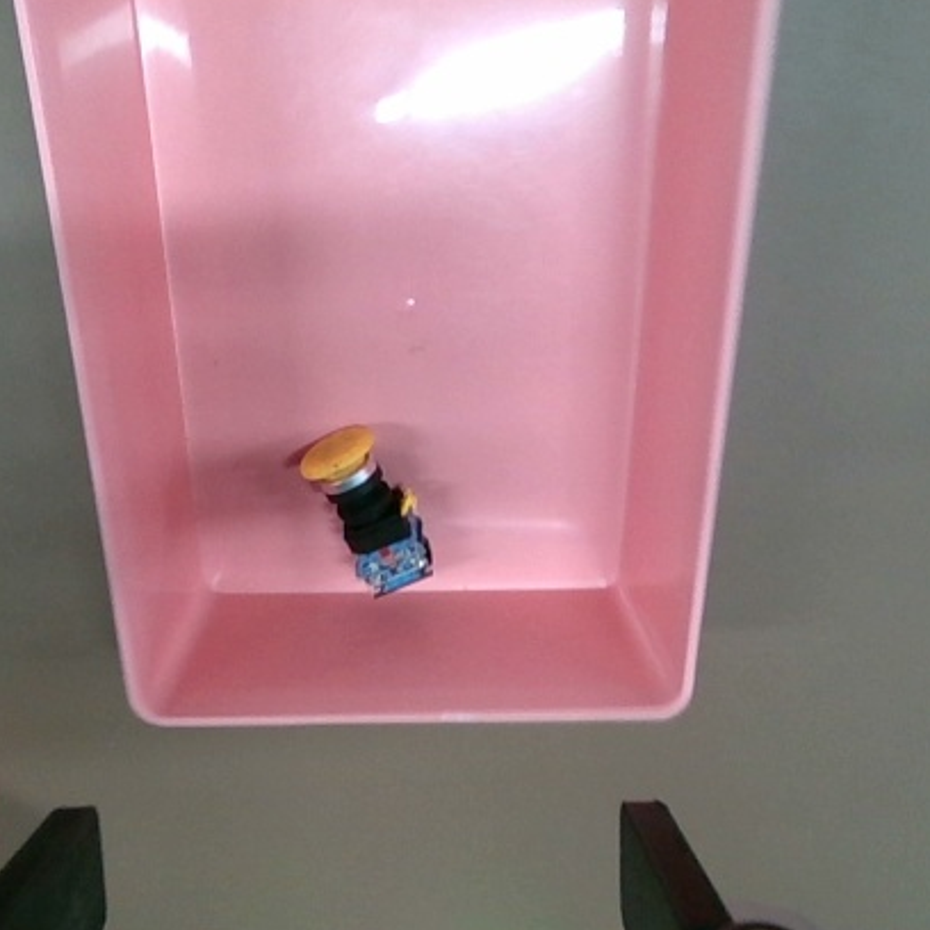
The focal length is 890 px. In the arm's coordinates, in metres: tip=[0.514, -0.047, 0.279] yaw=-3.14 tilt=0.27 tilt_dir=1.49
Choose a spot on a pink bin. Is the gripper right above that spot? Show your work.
Pink bin: pixel (422, 197)
Where the gripper would land: (404, 400)
Gap right in the image ≈ 0.009 m
Gap up in the image ≈ 0.095 m
Image right, in the arm's axes = (cos(yaw), sin(yaw)) = (cos(-3.14), sin(-3.14)) = (-1.000, -0.002)
Image up, in the arm's axes = (-sin(yaw), cos(yaw)) = (0.002, -1.000)
Move = gap right × image right + gap up × image up = 0.009 × (-1.000, -0.002) + 0.095 × (0.002, -1.000) = (-0.009, -0.095) m
Target = tip + move = (0.514, -0.047) + (-0.009, -0.095) = (0.505, -0.142) m
Distance to move = √((-0.009)² + (-0.095)²) = 0.095 m
Lined up (within 0.02 m)? 0.095 ≥ 0.02, so no
